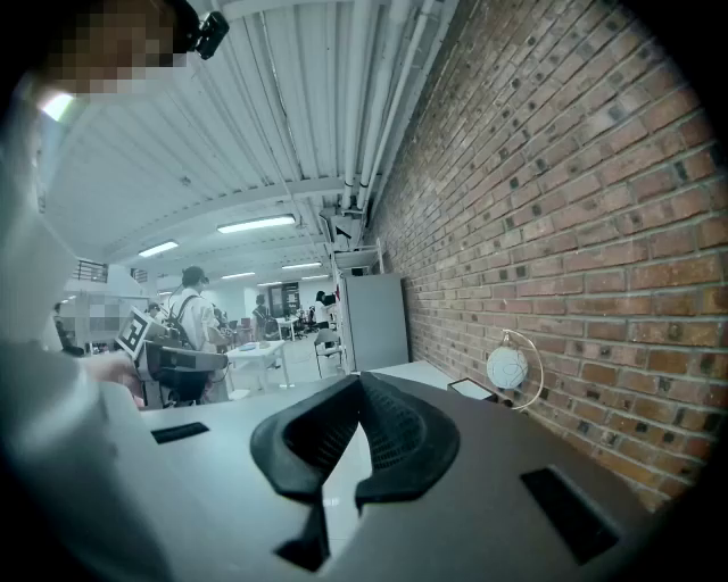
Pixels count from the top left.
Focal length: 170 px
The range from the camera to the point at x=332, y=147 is 1.56 meters.
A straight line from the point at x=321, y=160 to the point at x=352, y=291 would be 1.61 meters long.
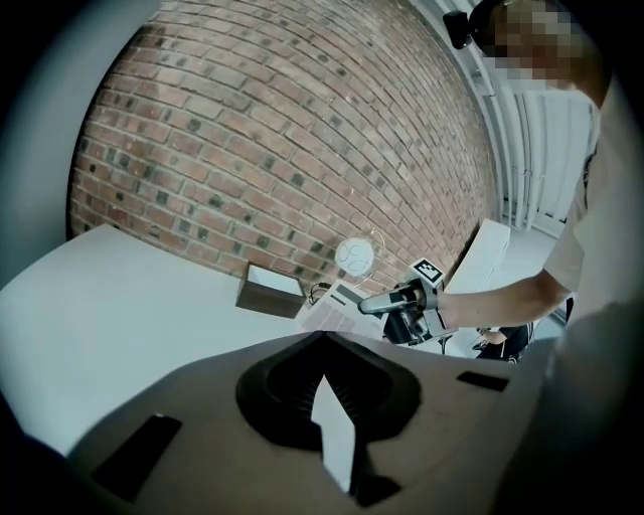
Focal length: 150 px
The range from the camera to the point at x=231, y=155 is 0.35 meters.
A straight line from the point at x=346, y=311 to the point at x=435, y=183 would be 0.86 meters long.
